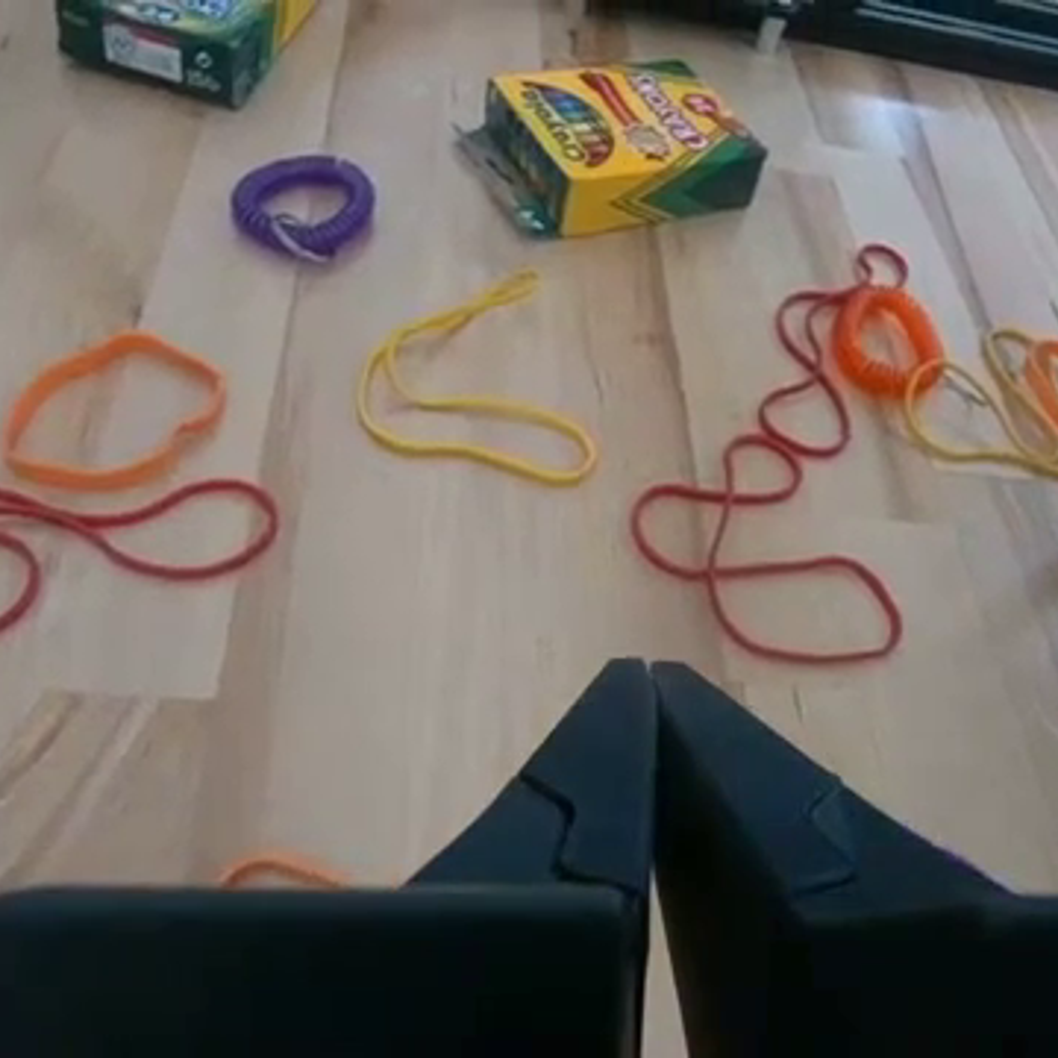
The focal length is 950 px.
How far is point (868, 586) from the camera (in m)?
0.308
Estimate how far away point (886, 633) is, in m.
0.298
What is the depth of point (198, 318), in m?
0.315
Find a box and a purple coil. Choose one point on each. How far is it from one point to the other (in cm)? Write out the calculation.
Box: at (198, 45), depth: about 36.9 cm
Purple coil: at (280, 233), depth: about 34.0 cm
Difference across the image: about 9.3 cm
Depth difference = 36.9 - 34.0 = 2.9 cm
Straight-line distance = sqrt(difference across the image^2 + depth difference^2) = sqrt(9.3^2 + 2.9^2) = 9.7 cm
